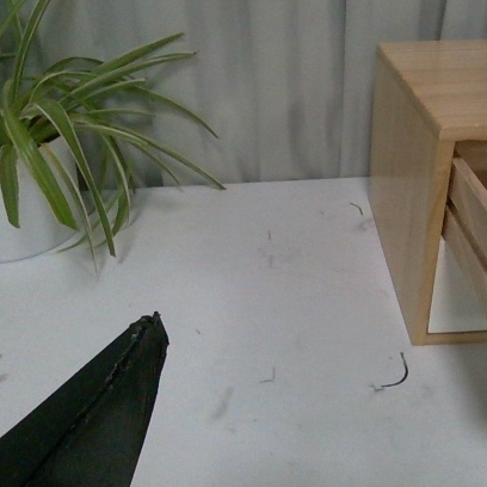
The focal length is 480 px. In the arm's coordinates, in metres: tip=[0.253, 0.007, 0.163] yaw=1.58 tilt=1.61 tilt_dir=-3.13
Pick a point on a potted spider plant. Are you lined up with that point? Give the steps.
Potted spider plant: pixel (1, 170)
Where the gripper would land, going straight down: below the picture
Offset right in the picture ≈ -0.262 m
Offset up in the picture ≈ 0.293 m
Picture right, in the arm's axes = (cos(yaw), sin(yaw)) = (cos(1.58), sin(1.58)) = (-0.009, 1.000)
Picture up, in the arm's axes = (-sin(yaw), cos(yaw)) = (-1.000, -0.009)
Move = offset right × picture right + offset up × picture up = -0.262 × (-0.009, 1.000) + 0.293 × (-1.000, -0.009) = (-0.291, -0.265) m
Target = tip + move = (0.253, 0.007) + (-0.291, -0.265) = (-0.038, -0.258) m
Length of the move = √((-0.291)² + (-0.265)²) = 0.394 m
Lined up (within 0.02 m)? 0.394 ≥ 0.02, so no
